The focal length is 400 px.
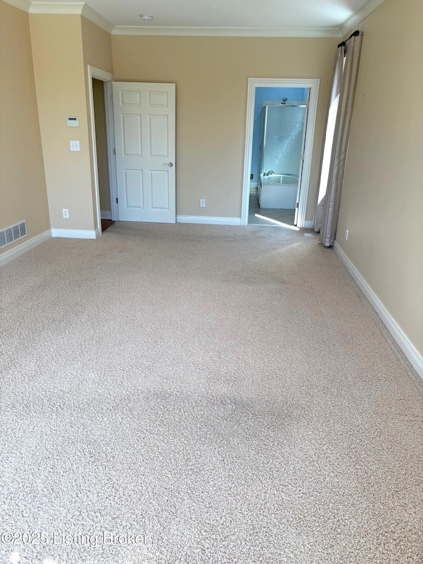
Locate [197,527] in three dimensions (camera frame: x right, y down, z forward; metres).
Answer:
(-0.05, 0.93, 1.51)

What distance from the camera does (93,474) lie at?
173cm

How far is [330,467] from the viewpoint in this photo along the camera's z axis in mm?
1803

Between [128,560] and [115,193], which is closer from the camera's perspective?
[128,560]

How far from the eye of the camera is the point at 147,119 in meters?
5.58

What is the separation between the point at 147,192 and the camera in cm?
595

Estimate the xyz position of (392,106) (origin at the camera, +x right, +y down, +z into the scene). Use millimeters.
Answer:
(1477, -1431, 3250)

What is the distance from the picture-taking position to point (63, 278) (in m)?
3.90

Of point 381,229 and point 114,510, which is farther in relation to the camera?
point 381,229

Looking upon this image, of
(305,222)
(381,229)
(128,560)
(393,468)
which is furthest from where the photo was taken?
(305,222)

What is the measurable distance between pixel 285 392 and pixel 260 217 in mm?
4841

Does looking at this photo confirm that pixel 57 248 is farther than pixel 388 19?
Yes

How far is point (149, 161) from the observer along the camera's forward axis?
5.79m

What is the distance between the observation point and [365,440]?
196 centimetres

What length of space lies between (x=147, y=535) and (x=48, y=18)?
5.02 meters

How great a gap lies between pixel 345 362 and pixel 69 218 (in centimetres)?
394

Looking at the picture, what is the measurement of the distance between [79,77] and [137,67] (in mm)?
1188

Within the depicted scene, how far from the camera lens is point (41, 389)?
2270 mm

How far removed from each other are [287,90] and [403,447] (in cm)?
829

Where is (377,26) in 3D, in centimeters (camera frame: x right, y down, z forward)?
(156, -240, 376)

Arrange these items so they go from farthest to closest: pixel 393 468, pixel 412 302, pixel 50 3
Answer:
pixel 50 3, pixel 412 302, pixel 393 468

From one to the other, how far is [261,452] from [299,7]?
173 inches

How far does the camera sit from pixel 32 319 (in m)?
3.08
